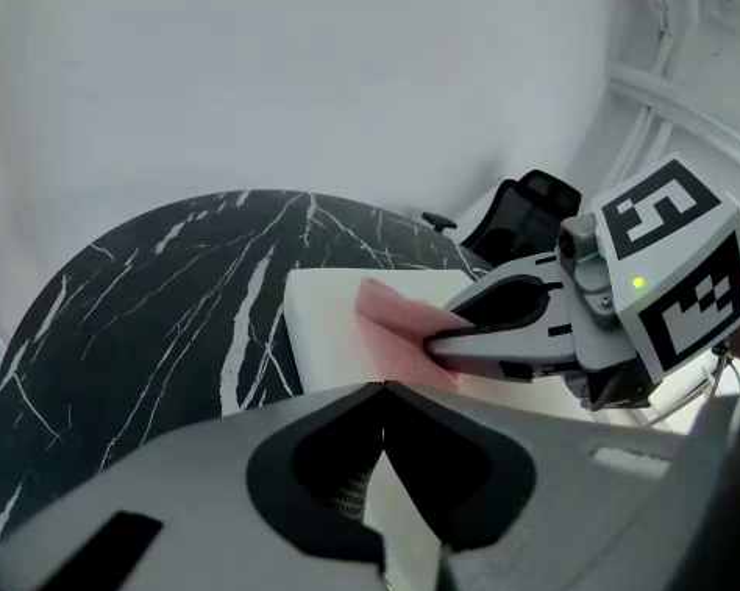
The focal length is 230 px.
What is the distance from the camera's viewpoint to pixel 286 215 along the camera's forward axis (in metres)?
0.404

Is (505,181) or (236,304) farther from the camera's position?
(505,181)

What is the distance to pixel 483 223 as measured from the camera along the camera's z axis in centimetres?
115.3

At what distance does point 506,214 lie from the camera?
3.564 ft

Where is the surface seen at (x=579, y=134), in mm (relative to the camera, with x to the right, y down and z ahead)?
(1505, -1105, 1077)

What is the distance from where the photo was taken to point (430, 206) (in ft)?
3.373

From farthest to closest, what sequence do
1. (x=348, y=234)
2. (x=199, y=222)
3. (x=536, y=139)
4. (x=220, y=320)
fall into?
(x=536, y=139) > (x=348, y=234) > (x=199, y=222) > (x=220, y=320)

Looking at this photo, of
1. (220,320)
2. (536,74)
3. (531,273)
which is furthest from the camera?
(536,74)

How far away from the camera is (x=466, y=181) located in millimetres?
1007

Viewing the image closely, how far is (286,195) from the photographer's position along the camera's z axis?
0.468m

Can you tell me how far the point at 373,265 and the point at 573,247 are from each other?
290 mm

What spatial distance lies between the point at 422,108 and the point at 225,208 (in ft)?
2.452

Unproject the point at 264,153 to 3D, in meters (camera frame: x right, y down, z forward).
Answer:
(-0.325, -0.419, 0.602)

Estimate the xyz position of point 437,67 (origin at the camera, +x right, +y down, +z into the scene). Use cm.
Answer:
(22.8, -78.1, 57.0)

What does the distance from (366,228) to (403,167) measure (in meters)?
0.528

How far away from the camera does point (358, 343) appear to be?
0.177 m

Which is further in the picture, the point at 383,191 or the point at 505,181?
the point at 505,181

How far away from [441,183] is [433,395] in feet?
3.486

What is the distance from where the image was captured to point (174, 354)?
17.6 cm

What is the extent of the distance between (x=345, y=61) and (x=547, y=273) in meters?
0.769

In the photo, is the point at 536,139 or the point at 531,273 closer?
the point at 531,273

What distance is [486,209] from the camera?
1.223 meters

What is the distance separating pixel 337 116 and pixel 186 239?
0.599 metres
